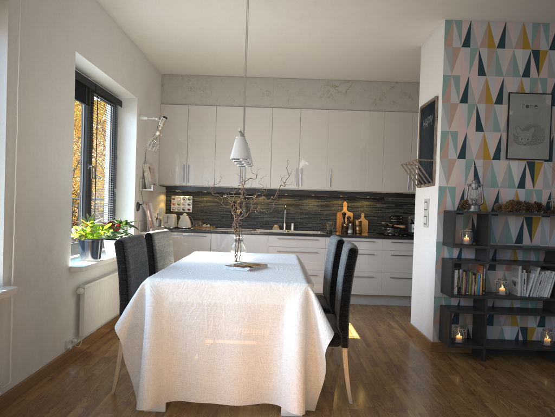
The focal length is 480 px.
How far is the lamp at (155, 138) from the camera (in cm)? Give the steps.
Opposite edges: (154, 117), (154, 152)
Real size ≈ 37.2 cm
Apparent size = 152 - 117 = 35 px
Distance = focal length × real size / apparent size = 480 × 37.2 / 35 = 510.2 cm
